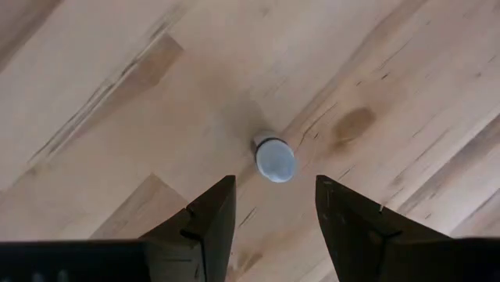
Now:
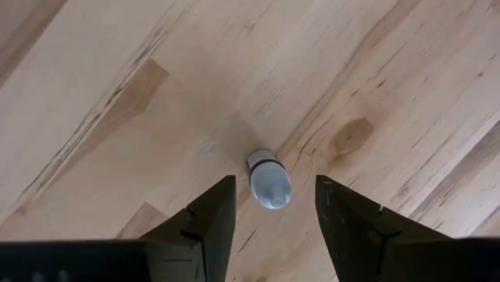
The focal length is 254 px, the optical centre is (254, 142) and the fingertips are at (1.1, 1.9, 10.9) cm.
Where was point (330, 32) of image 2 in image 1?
[339, 24]
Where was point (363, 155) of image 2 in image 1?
[363, 143]
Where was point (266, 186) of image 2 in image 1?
[271, 161]
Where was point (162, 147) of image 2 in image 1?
[172, 122]
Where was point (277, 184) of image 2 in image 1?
[282, 160]
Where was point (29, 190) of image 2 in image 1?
[41, 153]
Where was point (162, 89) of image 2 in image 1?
[176, 64]
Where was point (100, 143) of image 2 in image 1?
[111, 114]
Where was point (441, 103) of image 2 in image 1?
[441, 98]
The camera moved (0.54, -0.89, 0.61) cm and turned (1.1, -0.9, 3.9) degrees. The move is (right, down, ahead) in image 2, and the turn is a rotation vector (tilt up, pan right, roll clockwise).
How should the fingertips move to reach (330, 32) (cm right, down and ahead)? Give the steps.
Same point in image 1: (339, 24)
Lens distortion: small, but the shift is too small to rely on once the turn is undone
Depth by eye ≈ 14.0 cm
Right of the camera = (x - centre x) · depth / focal length = (330 - 254) · 14.0 / 254 = 4.2 cm
Down from the camera = (y - centre y) · depth / focal length = (32 - 142) · 14.0 / 254 = -6.1 cm
Offset = (right, down, depth) - fingertips = (4.2, -6.1, 14.0) - (1.1, 1.9, 10.9) = (3.1, -8.0, 3.1) cm
Would the fingertips close on that exact spot? no
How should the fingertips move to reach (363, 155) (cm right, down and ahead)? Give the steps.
Same point in image 1: (363, 143)
Lens distortion: small
Corrected for the turn = (363, 143) rotated by (-1.1, 0.9, -3.9) degrees = (368, 140)
Shift in y = 140 - 155 = -15 px
Pixels from centre = 140 - 142 = -2 px
Depth = (focal length · move down - pixels from centre · move ahead) / shift = (254 · (-0.89) - (-2) · 0.61) / (-15) = (-226.06 - (-1.22)) / (-15) = -224.84 / (-15) = 15.0 cm
Right of the camera = (x - centre x) · depth / focal length = (363 - 254) · 15.0 / 254 = 6.4 cm
Down from the camera = (y - centre y) · depth / focal length = (155 - 142) · 15.0 / 254 = 0.8 cm
Offset = (right, down, depth) - fingertips = (6.4, 0.8, 15.0) - (1.1, 1.9, 10.9) = (5.3, -1.1, 4.1) cm
Would the fingertips close on that exact spot? no
